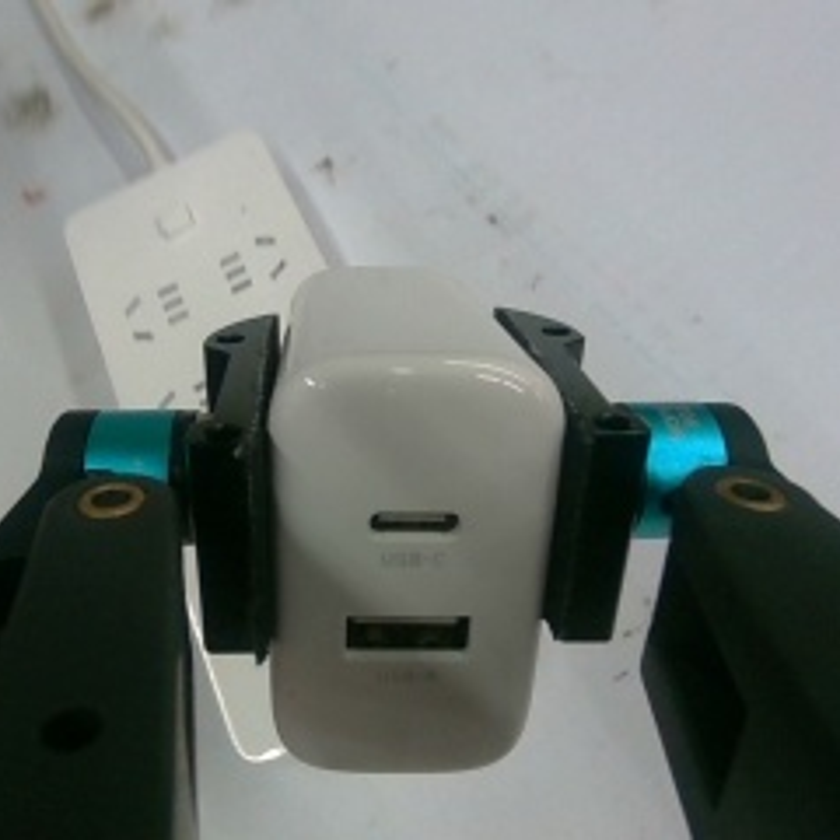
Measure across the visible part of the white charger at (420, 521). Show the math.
True size ≈ 3.0 cm
Edge pixels: (278, 521), (551, 521)
Size in the image = 551 - 278 = 273 px
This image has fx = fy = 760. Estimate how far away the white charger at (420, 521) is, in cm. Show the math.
Distance = focal length × true size / size in the image = 760 × 3.0 / 273 = 8.4 cm
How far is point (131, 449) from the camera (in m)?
0.087
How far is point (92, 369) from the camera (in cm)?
30.7
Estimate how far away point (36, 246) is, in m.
0.337
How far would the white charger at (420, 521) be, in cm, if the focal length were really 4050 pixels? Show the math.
Distance = focal length × true size / size in the image = 4050 × 3.0 / 273 = 44.5 cm
